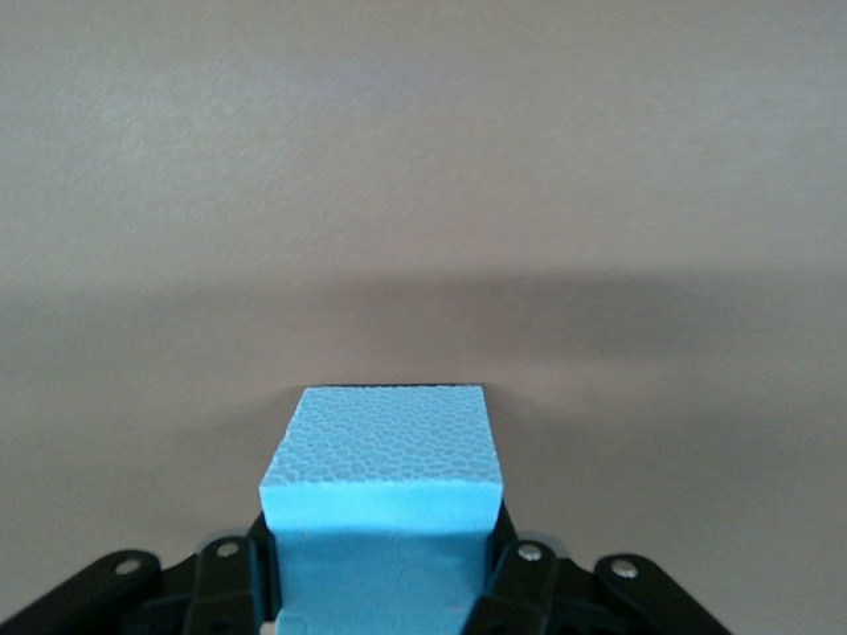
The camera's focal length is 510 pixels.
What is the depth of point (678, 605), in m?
0.096
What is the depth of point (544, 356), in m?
0.179
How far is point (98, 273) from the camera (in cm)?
17.2
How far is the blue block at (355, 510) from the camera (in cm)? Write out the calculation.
Actual size ≈ 5.6 cm
Edge pixels: (264, 510), (498, 510)
Size in the image = 498 - 264 = 234 px
Depth = focal length · actual size / size in the image = 510 · 5.6 / 234 = 12.2 cm
